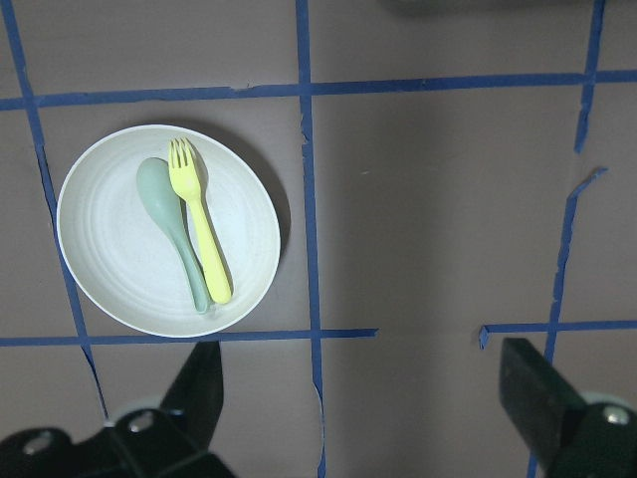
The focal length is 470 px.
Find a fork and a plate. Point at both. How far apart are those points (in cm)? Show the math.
Fork: at (184, 179), depth ≈ 40.2 cm
Plate: at (122, 261), depth ≈ 44.3 cm
Gap across the image ≈ 10.2 cm
Depth gap = 44.3 − 40.2 = 4.1 cm
Straight-line distance = √(gap across the image² + depth gap²) = √(10.2² + 4.1²) = 11.0 cm
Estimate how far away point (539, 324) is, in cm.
46.6
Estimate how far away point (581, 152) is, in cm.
41.0
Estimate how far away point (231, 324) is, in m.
0.437
